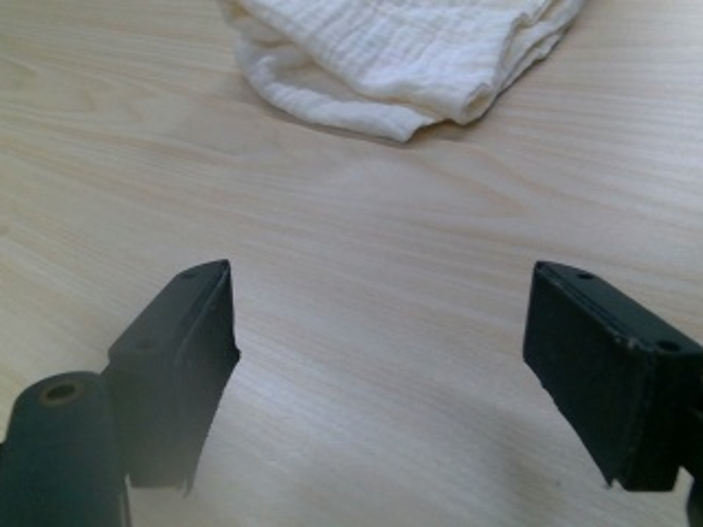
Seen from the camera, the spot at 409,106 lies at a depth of 21.1 centimetres.
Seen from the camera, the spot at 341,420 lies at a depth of 13.4 centimetres.
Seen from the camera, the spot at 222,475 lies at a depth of 12.8 centimetres.
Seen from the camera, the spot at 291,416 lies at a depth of 13.7 centimetres.
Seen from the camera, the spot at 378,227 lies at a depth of 17.8 centimetres.
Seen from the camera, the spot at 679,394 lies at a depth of 6.5 centimetres.
